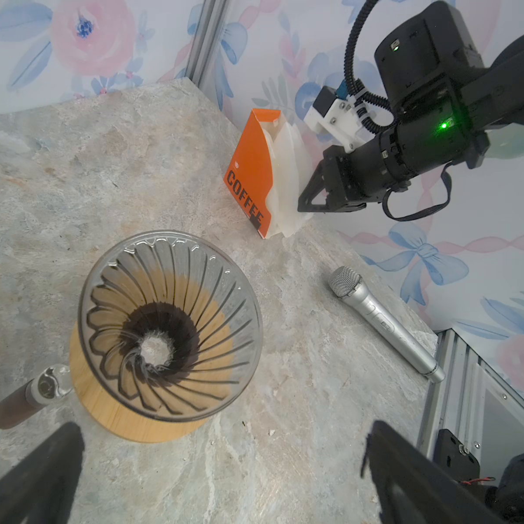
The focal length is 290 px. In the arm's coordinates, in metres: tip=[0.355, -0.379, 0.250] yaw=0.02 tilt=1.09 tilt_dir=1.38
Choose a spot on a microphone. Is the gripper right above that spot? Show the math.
Microphone: pixel (347, 284)
Spot straight below the gripper: (130, 463)
Error right in the image ≈ 0.295 m
Error up in the image ≈ 0.223 m
Image right, in the arm's axes = (cos(yaw), sin(yaw)) = (cos(0.02), sin(0.02)) = (1.000, 0.020)
Image up, in the arm's axes = (-sin(yaw), cos(yaw)) = (-0.020, 1.000)
Move = error right * image right + error up * image up = 0.295 * (1.000, 0.020) + 0.223 * (-0.020, 1.000) = (0.291, 0.229) m
New position = tip + move = (0.355, -0.379) + (0.291, 0.229) = (0.646, -0.150) m
Length of the move = sqrt(0.291^2 + 0.229^2) = 0.370 m
Lined up (within 0.02 m)? 0.370 >= 0.02, so no
